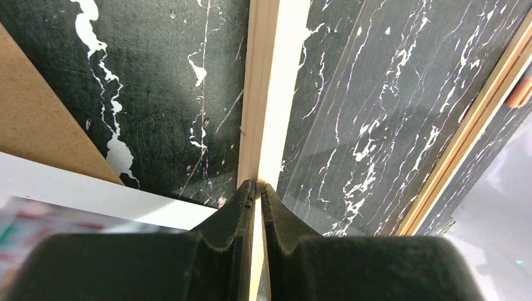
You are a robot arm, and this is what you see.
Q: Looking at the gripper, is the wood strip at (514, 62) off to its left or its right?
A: right
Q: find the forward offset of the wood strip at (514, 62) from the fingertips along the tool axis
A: 0.197 metres
